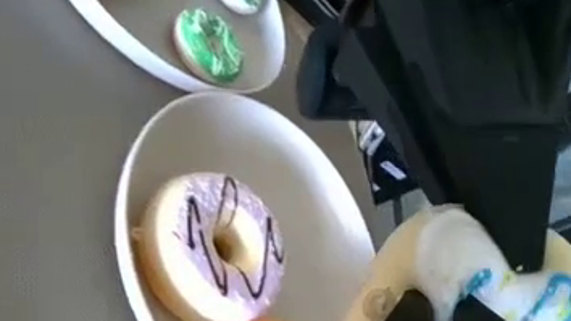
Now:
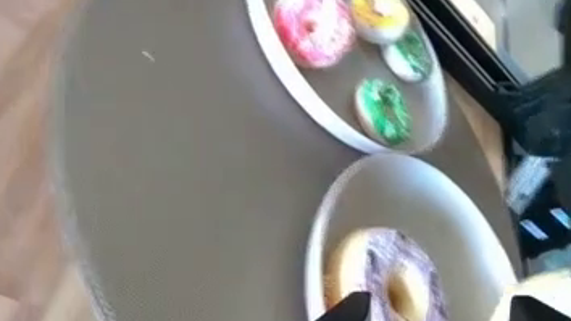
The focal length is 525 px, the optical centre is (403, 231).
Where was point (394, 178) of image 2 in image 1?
[221, 118]
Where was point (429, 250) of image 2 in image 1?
[264, 196]
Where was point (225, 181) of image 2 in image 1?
[0, 124]
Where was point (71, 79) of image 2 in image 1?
out of view
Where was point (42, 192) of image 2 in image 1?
out of view
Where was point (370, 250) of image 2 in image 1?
[190, 198]
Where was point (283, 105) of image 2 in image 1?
[78, 35]
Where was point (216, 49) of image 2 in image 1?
out of view
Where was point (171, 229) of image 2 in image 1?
out of view
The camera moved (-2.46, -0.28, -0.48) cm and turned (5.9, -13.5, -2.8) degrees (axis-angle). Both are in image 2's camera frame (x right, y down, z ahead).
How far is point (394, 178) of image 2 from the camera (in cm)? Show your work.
Match in image 1: (221, 118)
Lens distortion: small
With the camera's turn undone = (221, 118) rotated by (-5.9, 13.5, 2.8) degrees = (357, 173)
Parallax in x = 357 − 394 = -37 px
Pixels from centre = 357 − 403 = -46 px
Depth = (focal length × move right − pixels from centre × move ahead) / parallax = (525 × (-2.46) − (-46) × (-0.48)) / (-37) = (-1291.5 − 22.08) / (-37) = -1313.58 / (-37) = 35.5 cm
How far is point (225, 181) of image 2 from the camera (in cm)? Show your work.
Match in image 1: (0, 124)
Lens distortion: too large to triangulate
Depth ≈ 27.6 cm
